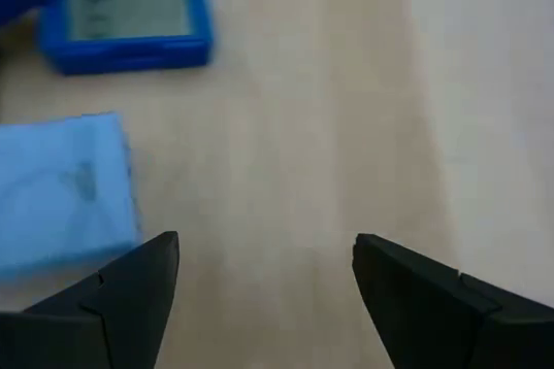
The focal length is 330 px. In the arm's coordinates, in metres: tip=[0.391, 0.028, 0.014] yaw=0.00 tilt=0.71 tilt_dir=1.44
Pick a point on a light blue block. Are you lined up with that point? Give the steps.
Light blue block: at (20, 195)
Spot straight below the gripper: (256, 249)
Error right in the picture ≈ -0.073 m
Error up in the picture ≈ 0.010 m
Picture right, in the arm's axes = (cos(yaw), sin(yaw)) = (cos(0.00), sin(0.00)) = (1.000, 0.000)
Picture up, in the arm's axes = (-sin(yaw), cos(yaw)) = (0.000, 1.000)
Move = error right · picture right + error up · picture up = -0.073 · (1.000, 0.000) + 0.010 · (0.000, 1.000) = (-0.073, 0.010) m
New position = tip + move = (0.391, 0.028) + (-0.073, 0.010) = (0.318, 0.038) m
Length of the move = √((-0.073)² + 0.010²) = 0.074 m
Lined up (within 0.02 m)? 0.074 ≥ 0.02, so no
